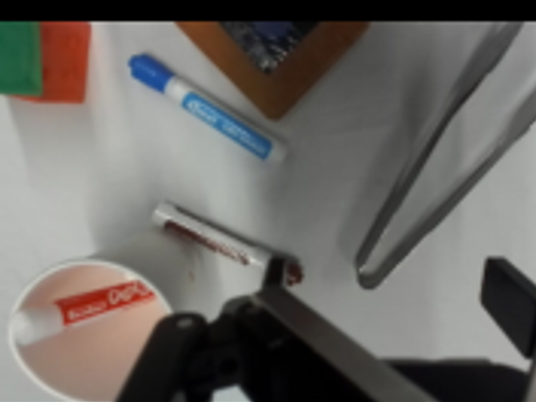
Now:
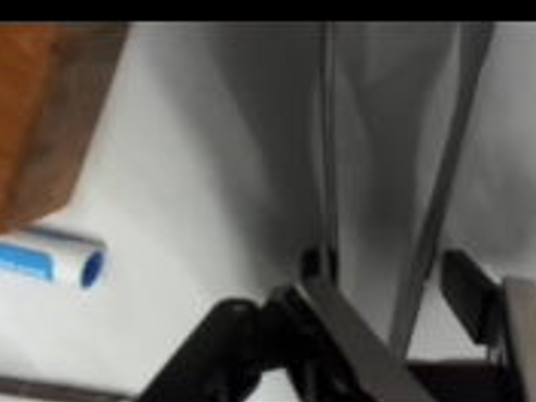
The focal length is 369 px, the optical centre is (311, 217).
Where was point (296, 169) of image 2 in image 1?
[407, 139]
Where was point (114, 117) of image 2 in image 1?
[326, 82]
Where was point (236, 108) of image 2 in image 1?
[390, 99]
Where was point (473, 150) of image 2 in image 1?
[493, 158]
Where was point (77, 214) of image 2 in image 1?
[282, 126]
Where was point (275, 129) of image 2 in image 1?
[405, 116]
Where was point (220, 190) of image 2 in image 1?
[364, 138]
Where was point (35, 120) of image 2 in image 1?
[322, 73]
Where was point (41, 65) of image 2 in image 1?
[340, 51]
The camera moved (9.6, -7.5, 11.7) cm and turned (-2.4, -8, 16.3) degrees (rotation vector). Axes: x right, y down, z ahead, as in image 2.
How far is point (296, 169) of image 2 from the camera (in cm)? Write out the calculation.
In image 1: (407, 139)
Lens distortion: small
With the camera's turn undone = (407, 139) rotated by (2.4, 8, -16.3) degrees = (435, 86)
Disparity in x = 435 − 296 = 139 px
Pixels from centre = 435 − 311 = 124 px
Depth = (focal length × move right − pixels from centre × move ahead) ÷ disparity = (369 × 9.6 − 124 × 11.7) ÷ 139 = (3542.4 − 1450.8) ÷ 139 = 2091.6 ÷ 139 = 15.0 cm
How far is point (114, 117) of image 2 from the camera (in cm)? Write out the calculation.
In image 1: (326, 82)
Lens distortion: small
With the camera's turn undone = (326, 82) rotated by (2.4, 8, -16.3) degrees = (336, 57)
Disparity in x = 336 − 114 = 222 px
Pixels from centre = 336 − 311 = 25 px
Depth = (focal length × move right − pixels from centre × move ahead) ÷ disparity = (369 × 9.6 − 25 × 11.7) ÷ 222 = (3542.4 − 292.5) ÷ 222 = 3249.9 ÷ 222 = 14.6 cm
